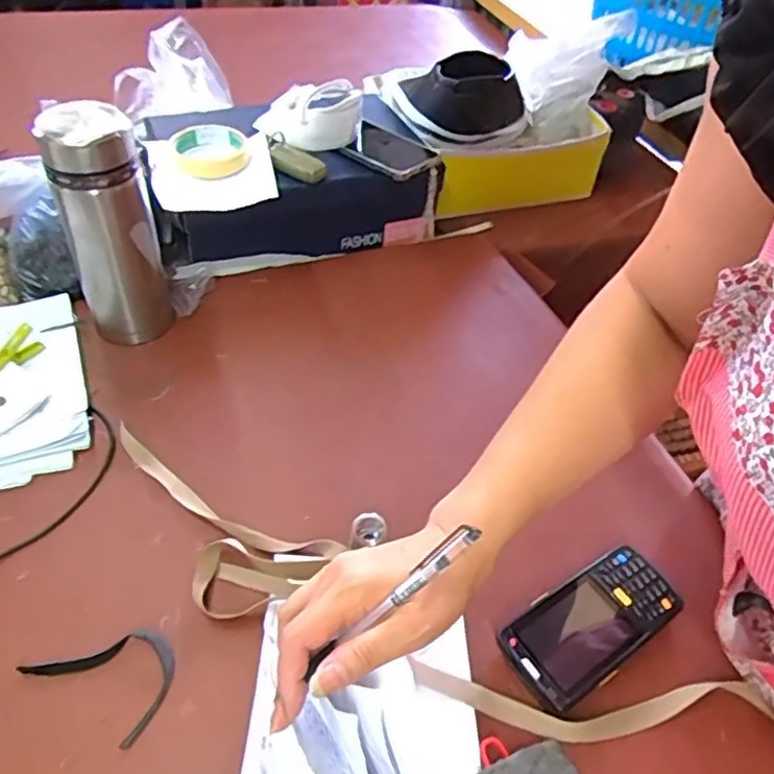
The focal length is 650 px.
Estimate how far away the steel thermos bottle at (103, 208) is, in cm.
64.1
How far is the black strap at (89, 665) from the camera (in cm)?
46.5
